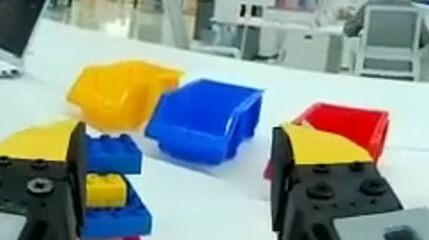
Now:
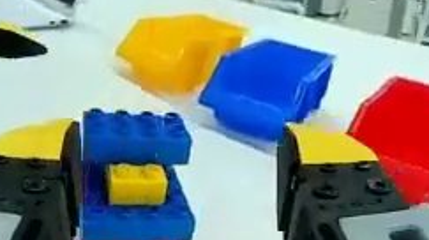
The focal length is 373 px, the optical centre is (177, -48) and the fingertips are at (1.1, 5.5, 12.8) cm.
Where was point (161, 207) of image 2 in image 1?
[123, 208]
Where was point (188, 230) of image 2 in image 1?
[146, 225]
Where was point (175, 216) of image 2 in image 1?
[135, 214]
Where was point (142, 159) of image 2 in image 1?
[103, 171]
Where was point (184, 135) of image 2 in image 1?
[136, 151]
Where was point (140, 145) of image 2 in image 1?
[101, 160]
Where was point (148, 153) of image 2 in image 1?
[108, 166]
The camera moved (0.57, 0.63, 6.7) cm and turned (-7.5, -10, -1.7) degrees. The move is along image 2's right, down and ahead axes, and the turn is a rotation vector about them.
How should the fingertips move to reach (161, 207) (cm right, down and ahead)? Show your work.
Match in image 1: (123, 208)
Lens distortion: too large to triangulate
Depth by eye ~ 17.6 cm
Right of the camera ~ -0.9 cm
Down from the camera ~ 14.6 cm
Offset = (right, down, depth) - fingertips = (-0.9, 14.6, 17.6) - (1.1, 5.5, 12.8) = (-2.0, 9.1, 4.8) cm
Between the fingers? no
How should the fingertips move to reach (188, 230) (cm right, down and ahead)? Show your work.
Match in image 1: (146, 225)
Lens distortion: too large to triangulate
Depth by eye ~ 16.4 cm
Right of the camera ~ 0.6 cm
Down from the camera ~ 15.5 cm
Offset = (right, down, depth) - fingertips = (0.6, 15.5, 16.4) - (1.1, 5.5, 12.8) = (-0.5, 10.0, 3.6) cm
Between the fingers? no
